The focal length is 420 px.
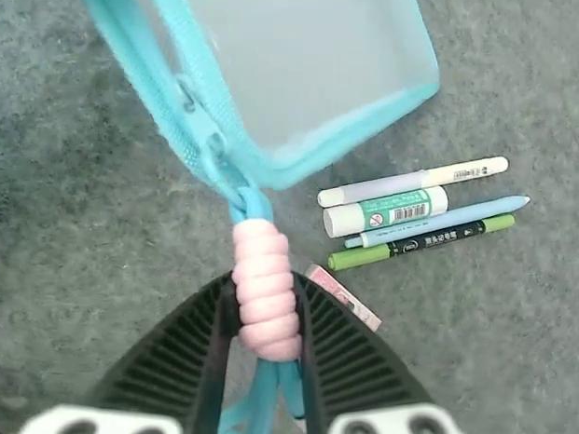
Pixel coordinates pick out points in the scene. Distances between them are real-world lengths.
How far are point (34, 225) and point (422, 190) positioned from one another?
0.242m

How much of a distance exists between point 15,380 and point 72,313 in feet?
0.163

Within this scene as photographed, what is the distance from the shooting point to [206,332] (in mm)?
106

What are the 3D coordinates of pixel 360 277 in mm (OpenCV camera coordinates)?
(48, 41, 284)

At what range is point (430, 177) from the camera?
0.286 meters

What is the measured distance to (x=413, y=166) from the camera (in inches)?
11.47

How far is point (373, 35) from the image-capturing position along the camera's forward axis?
0.283 m

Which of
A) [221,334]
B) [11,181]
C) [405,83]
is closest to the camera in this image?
[221,334]

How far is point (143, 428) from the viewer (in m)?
0.072

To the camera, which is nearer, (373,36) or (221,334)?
(221,334)

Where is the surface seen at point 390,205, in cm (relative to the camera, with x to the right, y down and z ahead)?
(6.6, -0.8, 27.3)

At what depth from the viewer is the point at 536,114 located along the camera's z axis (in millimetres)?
314

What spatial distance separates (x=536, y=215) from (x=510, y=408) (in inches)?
5.71

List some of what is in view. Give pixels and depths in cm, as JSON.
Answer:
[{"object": "glue stick", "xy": [386, 213], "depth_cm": 27.1}]

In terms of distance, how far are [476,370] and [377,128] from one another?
0.188 m

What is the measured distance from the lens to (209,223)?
0.264 meters

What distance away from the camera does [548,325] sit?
0.316m
